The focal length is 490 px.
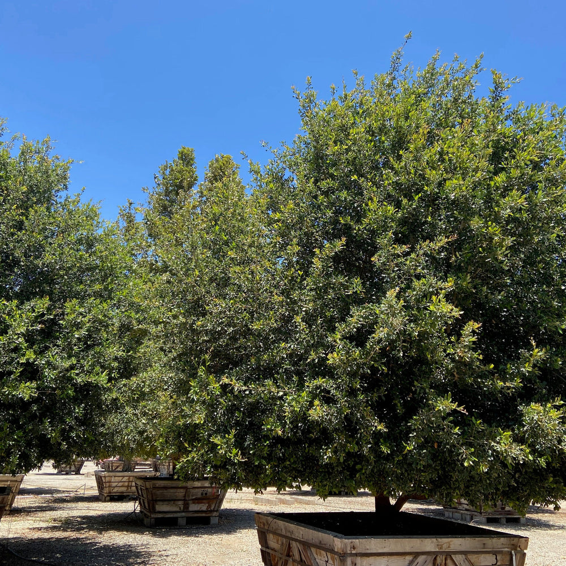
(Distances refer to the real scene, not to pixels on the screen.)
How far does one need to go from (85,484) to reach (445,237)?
1233 inches

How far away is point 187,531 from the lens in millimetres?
14367

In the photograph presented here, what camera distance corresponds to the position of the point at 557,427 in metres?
5.34

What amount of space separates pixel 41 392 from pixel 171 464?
15131 mm

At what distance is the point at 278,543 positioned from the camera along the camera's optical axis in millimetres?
7379

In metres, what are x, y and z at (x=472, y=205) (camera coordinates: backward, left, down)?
(-6.23, -2.40, -0.98)

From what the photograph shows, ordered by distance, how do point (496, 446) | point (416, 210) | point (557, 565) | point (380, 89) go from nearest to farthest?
point (496, 446)
point (416, 210)
point (380, 89)
point (557, 565)

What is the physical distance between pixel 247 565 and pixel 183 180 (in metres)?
16.6

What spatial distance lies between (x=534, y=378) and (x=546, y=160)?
3145 mm

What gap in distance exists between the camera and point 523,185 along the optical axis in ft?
21.2

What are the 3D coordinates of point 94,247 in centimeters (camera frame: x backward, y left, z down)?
(-1001, 382, -72)

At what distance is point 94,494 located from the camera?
24750 millimetres

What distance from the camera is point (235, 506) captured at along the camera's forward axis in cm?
2059

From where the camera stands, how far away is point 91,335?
28.0 ft

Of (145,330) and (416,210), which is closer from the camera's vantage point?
(416,210)

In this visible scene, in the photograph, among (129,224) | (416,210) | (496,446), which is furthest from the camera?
(129,224)

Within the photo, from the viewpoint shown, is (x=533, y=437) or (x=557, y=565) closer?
(x=533, y=437)

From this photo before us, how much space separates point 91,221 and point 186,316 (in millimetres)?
4274

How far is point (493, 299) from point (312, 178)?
3164 millimetres

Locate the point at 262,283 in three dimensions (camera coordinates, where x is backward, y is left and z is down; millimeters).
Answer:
(-6730, 282, 12)

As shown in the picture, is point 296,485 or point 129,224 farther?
point 129,224

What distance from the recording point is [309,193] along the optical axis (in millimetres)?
7348

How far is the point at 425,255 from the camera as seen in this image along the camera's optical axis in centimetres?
652
